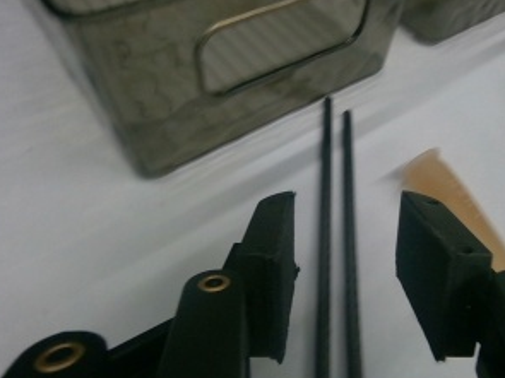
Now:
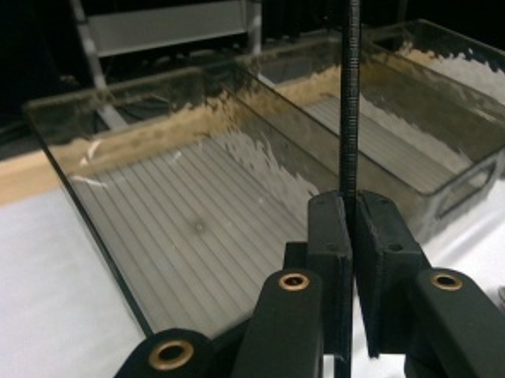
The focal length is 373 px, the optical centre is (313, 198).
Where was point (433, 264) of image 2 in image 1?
[475, 51]
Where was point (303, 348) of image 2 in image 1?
on the gripper
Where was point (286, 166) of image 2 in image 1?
out of view
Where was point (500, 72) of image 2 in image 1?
out of view
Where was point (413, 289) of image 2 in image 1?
on the gripper
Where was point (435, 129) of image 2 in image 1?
out of view
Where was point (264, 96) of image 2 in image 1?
out of view
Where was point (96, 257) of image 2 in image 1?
[28, 13]
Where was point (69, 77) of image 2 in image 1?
out of view
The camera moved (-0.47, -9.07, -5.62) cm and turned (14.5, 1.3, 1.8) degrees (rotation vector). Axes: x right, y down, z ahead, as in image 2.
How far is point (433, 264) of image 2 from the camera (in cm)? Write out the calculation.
Match in image 1: (475, 51)
Lens distortion: small
Corrected for the turn = (475, 51) rotated by (-14.5, -1.3, -1.8) degrees = (452, 149)
Parallax in y = 149 − 264 = -115 px
Pixels from centre = 149 − 198 = -49 px
Depth = (focal length × move down − pixels from centre × move ahead) ÷ parallax = (373 × (-9.07) − (-49) × (-5.62)) ÷ (-115) = (-3383.11 − 275.38) ÷ (-115) = -3658.49 ÷ (-115) = 31.8 cm
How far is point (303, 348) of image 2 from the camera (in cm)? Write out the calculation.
Match in image 1: it moves with the camera, so can't triangulate
Depth by eye ≈ 5.5 cm
